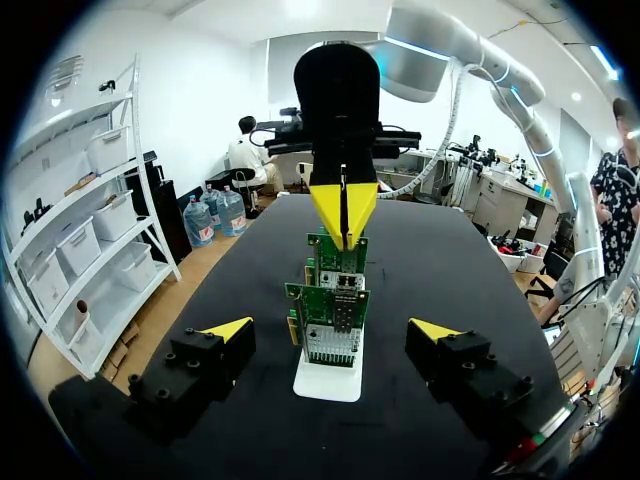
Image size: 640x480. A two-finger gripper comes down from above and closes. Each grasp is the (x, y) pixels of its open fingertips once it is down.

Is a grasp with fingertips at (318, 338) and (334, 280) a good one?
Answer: Yes

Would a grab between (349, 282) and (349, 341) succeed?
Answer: Yes

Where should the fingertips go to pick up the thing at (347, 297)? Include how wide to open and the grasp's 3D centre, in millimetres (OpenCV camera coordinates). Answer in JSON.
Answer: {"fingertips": [[271, 295], [382, 314]], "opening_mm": 89, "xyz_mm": [-4, 47, 157]}

